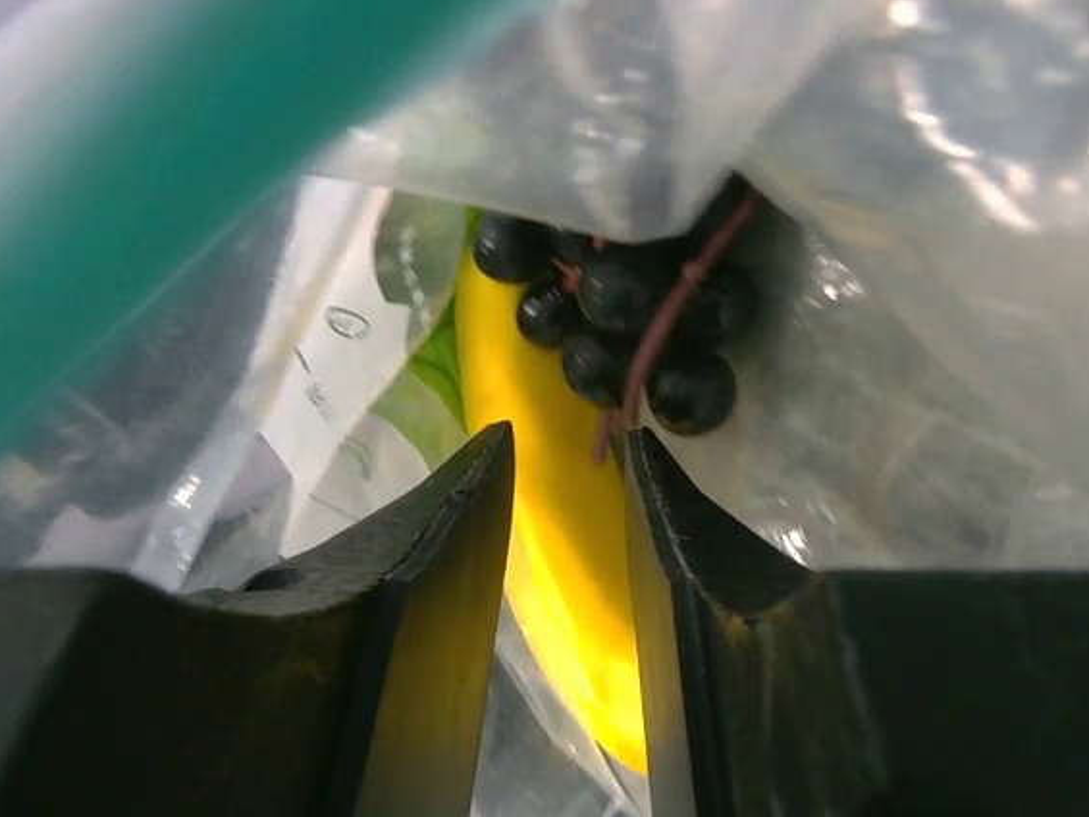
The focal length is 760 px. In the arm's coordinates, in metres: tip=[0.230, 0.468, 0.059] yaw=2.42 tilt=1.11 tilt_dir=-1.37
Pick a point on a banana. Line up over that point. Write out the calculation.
Banana: pixel (567, 575)
Spot straight below the gripper: (675, 417)
Gap right in the picture ≈ -0.014 m
Gap up in the picture ≈ -0.040 m
Picture right, in the arm's axes = (cos(yaw), sin(yaw)) = (cos(2.42), sin(2.42)) = (-0.751, 0.661)
Picture up, in the arm's axes = (-sin(yaw), cos(yaw)) = (-0.661, -0.751)
Move = gap right × picture right + gap up × picture up = -0.014 × (-0.751, 0.661) + (-0.040) × (-0.661, -0.751) = (0.037, 0.021) m
Goal = tip + move = (0.230, 0.468) + (0.037, 0.021) = (0.267, 0.489) m
Distance to move = √(0.037² + 0.021²) = 0.043 m
Lined up before the move (within 0.02 m)? 0.043 ≥ 0.02, so no
